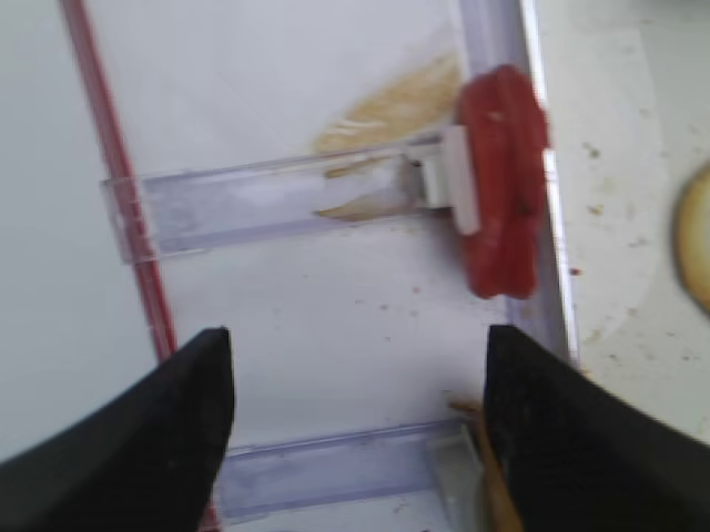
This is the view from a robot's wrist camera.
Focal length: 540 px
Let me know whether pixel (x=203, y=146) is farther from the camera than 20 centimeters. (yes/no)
Yes

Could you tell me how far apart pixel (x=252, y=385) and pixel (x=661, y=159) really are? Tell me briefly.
Roughly 21.6 centimeters.

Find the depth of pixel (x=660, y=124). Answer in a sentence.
I'd estimate 24.3 centimeters.

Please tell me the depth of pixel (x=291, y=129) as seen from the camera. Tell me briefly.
Estimated at 24.3 centimeters.

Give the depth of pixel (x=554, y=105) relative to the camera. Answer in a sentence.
Its depth is about 24.1 centimeters.

